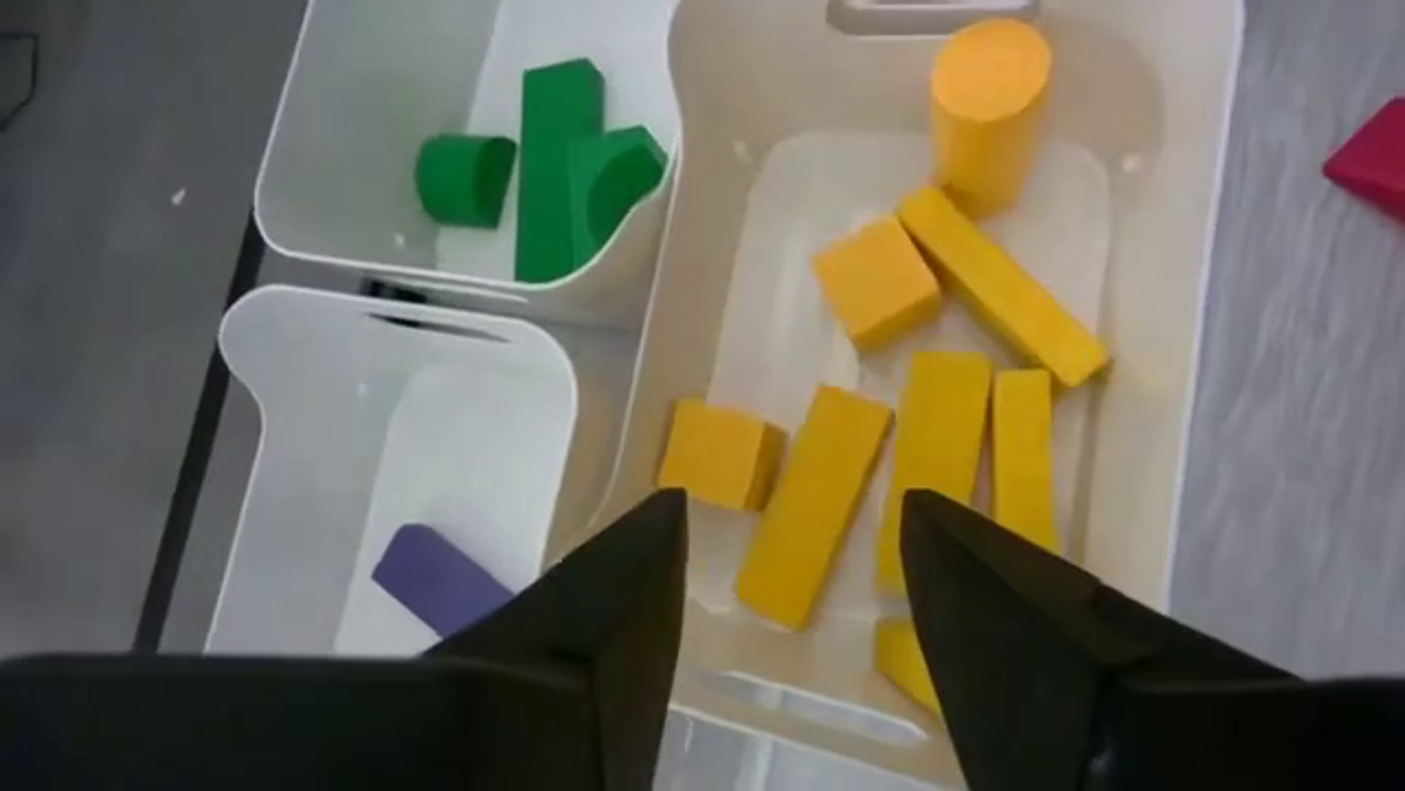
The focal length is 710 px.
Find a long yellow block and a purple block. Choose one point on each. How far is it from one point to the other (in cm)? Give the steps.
Long yellow block: at (806, 515), depth ≈ 22.6 cm
Purple block: at (426, 572), depth ≈ 26.8 cm
Difference across the image ≈ 14.1 cm
Depth difference = 26.8 - 22.6 = 4.2 cm
Distance = √(difference across the image² + depth difference²) = √(14.1² + 4.2²) = 14.7 cm
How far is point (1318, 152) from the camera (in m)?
0.215
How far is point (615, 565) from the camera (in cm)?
8.0
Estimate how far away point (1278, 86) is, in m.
0.221
